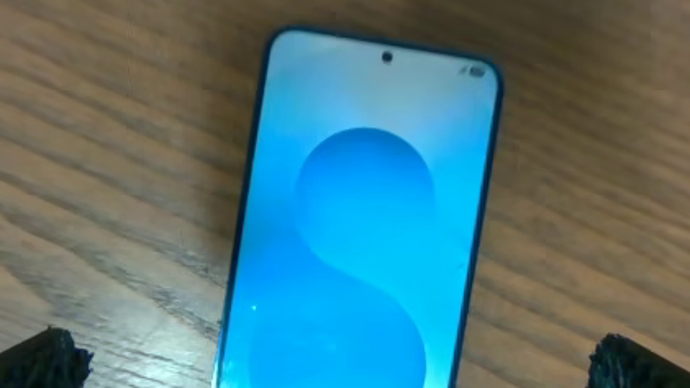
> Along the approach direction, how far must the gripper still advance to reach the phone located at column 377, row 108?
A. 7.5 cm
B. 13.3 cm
A
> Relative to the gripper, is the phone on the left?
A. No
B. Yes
A
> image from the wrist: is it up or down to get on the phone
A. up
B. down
A
